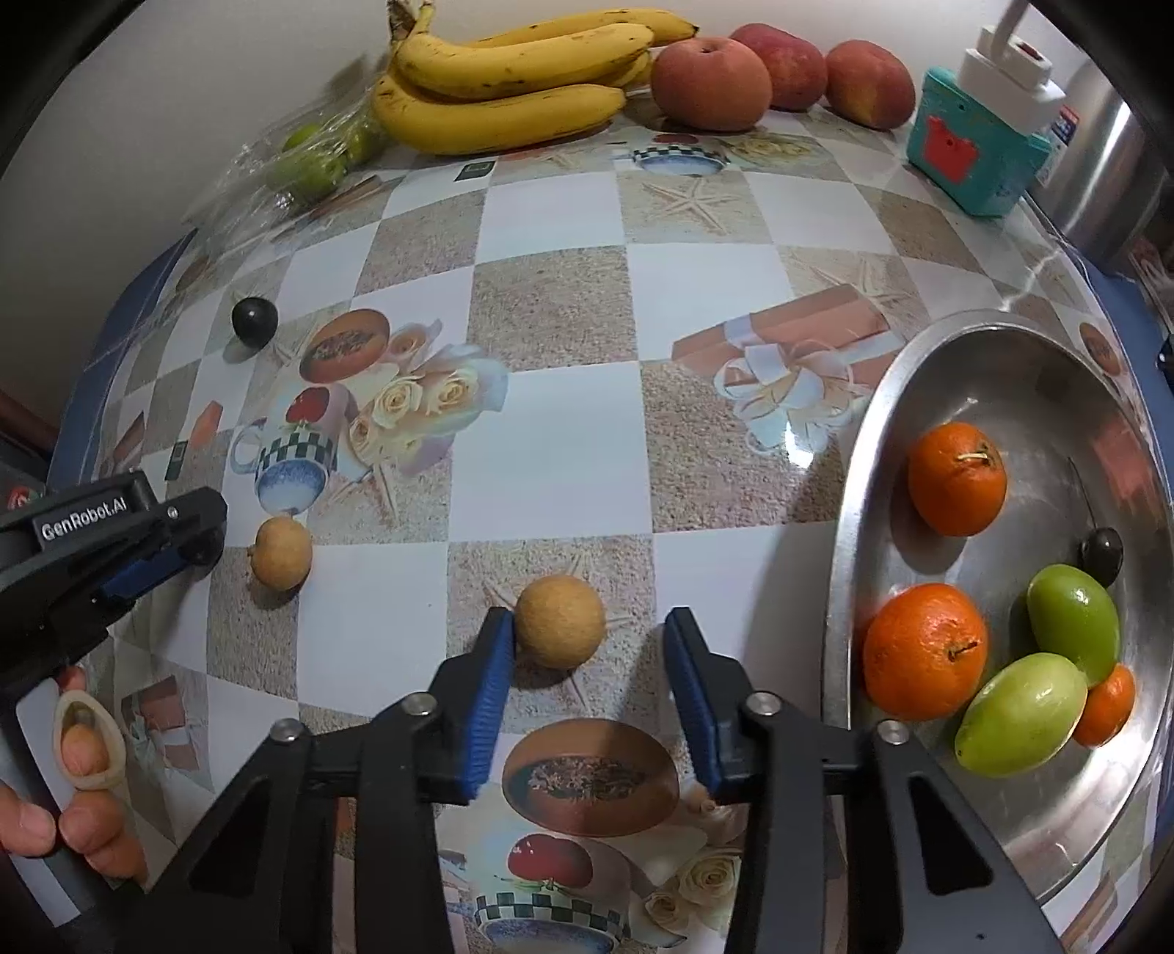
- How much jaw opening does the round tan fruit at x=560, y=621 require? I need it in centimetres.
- 2 centimetres
